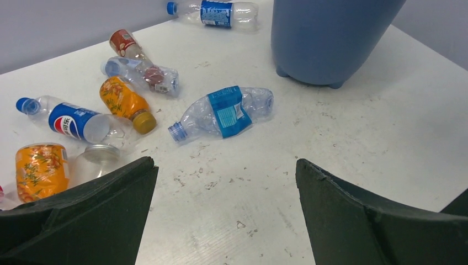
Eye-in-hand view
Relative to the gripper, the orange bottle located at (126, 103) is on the left.
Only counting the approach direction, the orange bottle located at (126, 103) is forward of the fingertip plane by 233 millimetres.
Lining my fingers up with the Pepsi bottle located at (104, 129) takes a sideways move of 217 millimetres left.
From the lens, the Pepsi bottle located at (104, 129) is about 408 millimetres away.
